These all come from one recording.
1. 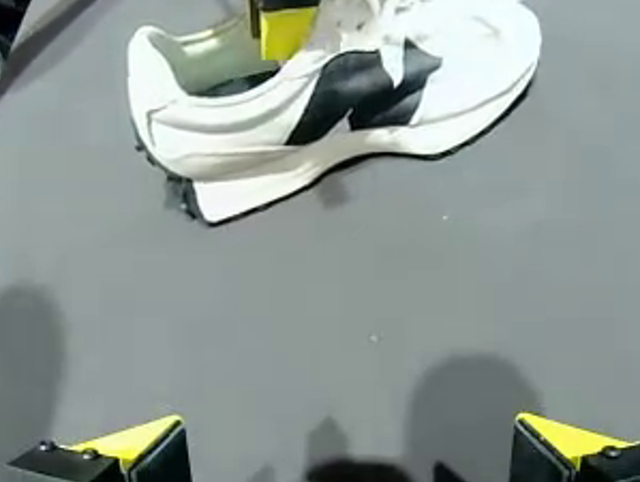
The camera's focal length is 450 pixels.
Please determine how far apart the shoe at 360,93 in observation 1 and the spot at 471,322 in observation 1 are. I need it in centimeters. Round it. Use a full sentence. From the shoe at 360,93 in observation 1 to the spot at 471,322 in observation 1 it is 14 centimeters.
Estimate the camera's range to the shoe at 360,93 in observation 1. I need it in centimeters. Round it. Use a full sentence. The camera sees the shoe at 360,93 in observation 1 at a depth of 25 centimeters.
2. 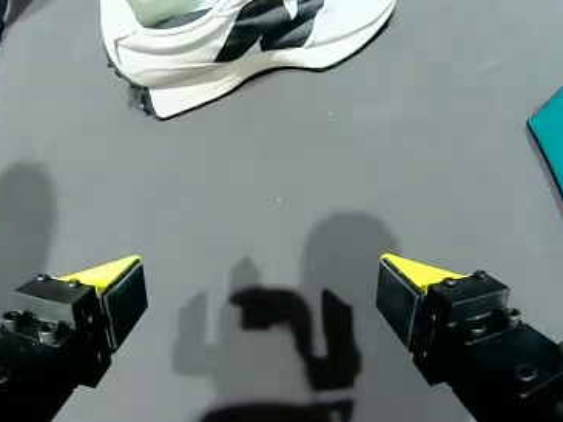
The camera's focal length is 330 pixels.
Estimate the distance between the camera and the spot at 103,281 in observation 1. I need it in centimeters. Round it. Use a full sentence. The spot at 103,281 in observation 1 has a depth from the camera of 30 centimeters.
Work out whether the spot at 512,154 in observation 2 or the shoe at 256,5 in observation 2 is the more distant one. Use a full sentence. Of the two, the spot at 512,154 in observation 2 and the shoe at 256,5 in observation 2, the farther is the spot at 512,154 in observation 2.
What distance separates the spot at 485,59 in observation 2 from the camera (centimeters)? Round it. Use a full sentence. The camera sees the spot at 485,59 in observation 2 at a depth of 28 centimeters.
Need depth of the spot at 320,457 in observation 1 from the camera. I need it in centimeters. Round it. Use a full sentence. The depth of the spot at 320,457 in observation 1 is 22 centimeters.
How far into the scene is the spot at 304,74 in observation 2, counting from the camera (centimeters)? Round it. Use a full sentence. The range from the camera to the spot at 304,74 in observation 2 is 28 centimeters.
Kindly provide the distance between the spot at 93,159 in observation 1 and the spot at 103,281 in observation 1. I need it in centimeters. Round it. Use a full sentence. From the spot at 93,159 in observation 1 to the spot at 103,281 in observation 1 it is 12 centimeters.
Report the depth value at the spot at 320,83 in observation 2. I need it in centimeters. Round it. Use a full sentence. The estimated depth of the spot at 320,83 in observation 2 from the camera is 28 centimeters.
